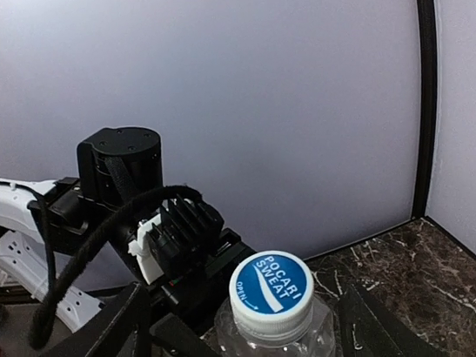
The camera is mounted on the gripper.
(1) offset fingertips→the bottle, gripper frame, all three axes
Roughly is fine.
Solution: 1cm to the right; 0cm down; 1cm back.
